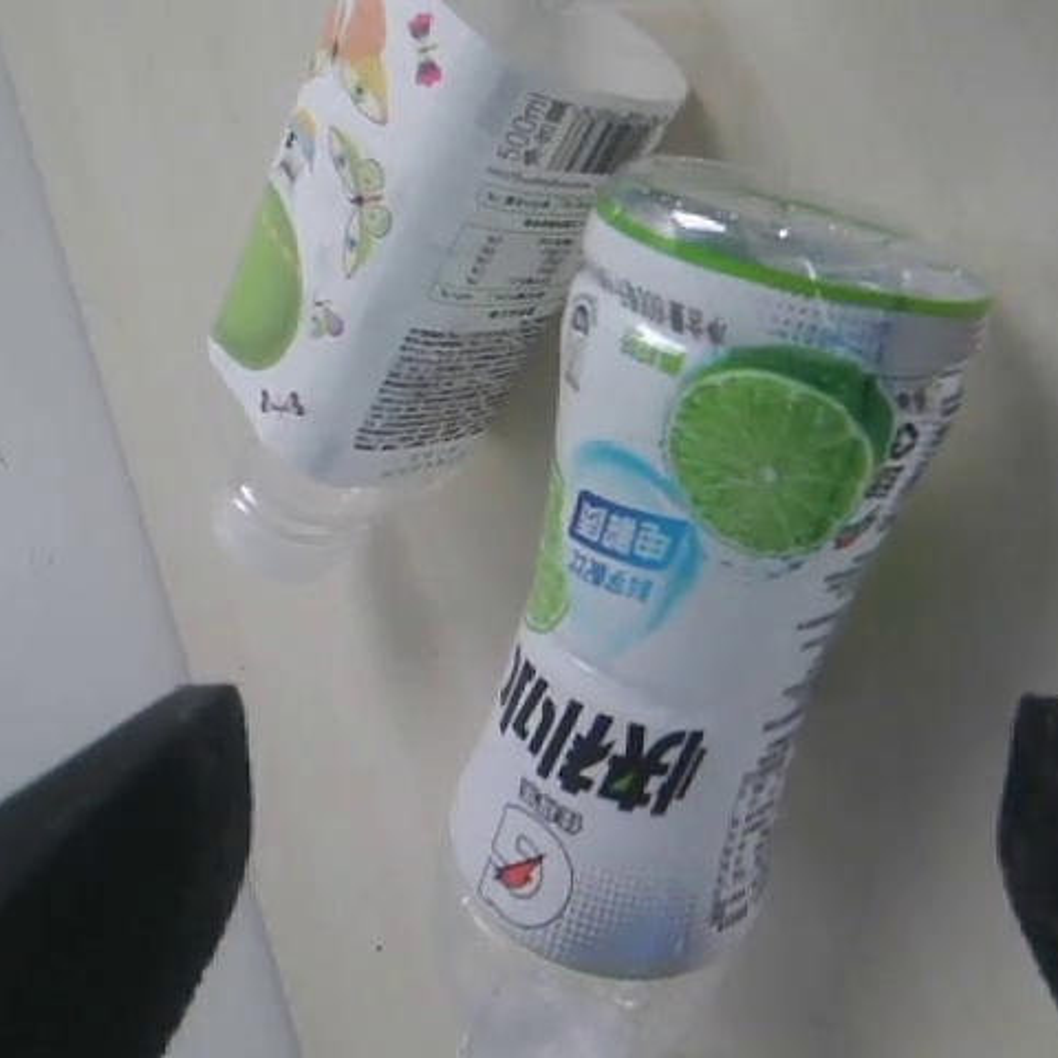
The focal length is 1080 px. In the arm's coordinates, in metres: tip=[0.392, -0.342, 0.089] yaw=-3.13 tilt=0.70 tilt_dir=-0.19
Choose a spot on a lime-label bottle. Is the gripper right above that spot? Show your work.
Lime-label bottle: at (699, 640)
Spot straight below the gripper: (1015, 547)
Offset right in the picture ≈ -0.031 m
Offset up in the picture ≈ -0.010 m
Picture right, in the arm's axes = (cos(yaw), sin(yaw)) = (cos(-3.13), sin(-3.13)) = (-1.000, -0.012)
Picture up, in the arm's axes = (-sin(yaw), cos(yaw)) = (0.012, -1.000)
Move = offset right · picture right + offset up · picture up = -0.031 · (-1.000, -0.012) + (-0.010) · (0.012, -1.000) = (0.031, 0.010) m
New position = tip + move = (0.392, -0.342) + (0.031, 0.010) = (0.423, -0.332) m
Length of the move = √(0.031² + 0.010²) = 0.033 m
Lined up (within 0.02 m)? 0.033 ≥ 0.02, so no
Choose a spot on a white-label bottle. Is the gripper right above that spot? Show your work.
White-label bottle: at (415, 245)
Spot straight below the gripper: (1015, 547)
Offset right in the picture ≈ -0.103 m
Offset up in the picture ≈ 0.054 m
Picture right, in the arm's axes = (cos(yaw), sin(yaw)) = (cos(-3.13), sin(-3.13)) = (-1.000, -0.012)
Picture up, in the arm's axes = (-sin(yaw), cos(yaw)) = (0.012, -1.000)
Move = offset right · picture right + offset up · picture up = -0.103 · (-1.000, -0.012) + 0.054 · (0.012, -1.000) = (0.104, -0.053) m
New position = tip + move = (0.392, -0.342) + (0.104, -0.053) = (0.496, -0.395) m
Length of the move = √(0.104² + (-0.053)²) = 0.117 m
Lined up (within 0.02 m)? 0.117 ≥ 0.02, so no
